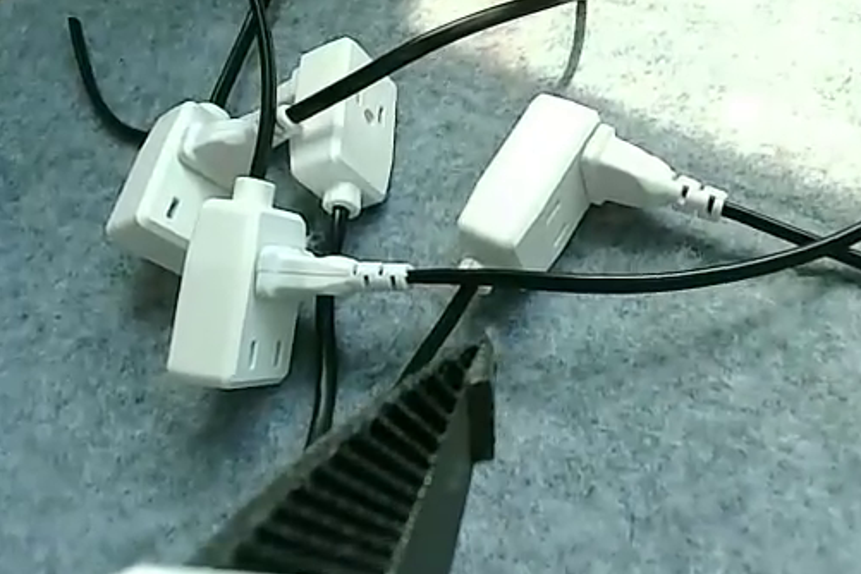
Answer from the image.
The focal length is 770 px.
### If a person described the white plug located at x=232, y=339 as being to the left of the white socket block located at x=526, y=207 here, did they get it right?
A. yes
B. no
A.

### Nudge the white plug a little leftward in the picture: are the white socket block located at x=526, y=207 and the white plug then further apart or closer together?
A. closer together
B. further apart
B.

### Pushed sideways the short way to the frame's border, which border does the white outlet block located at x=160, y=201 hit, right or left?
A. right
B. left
B.

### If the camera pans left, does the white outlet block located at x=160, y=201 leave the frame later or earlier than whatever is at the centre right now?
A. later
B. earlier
A.

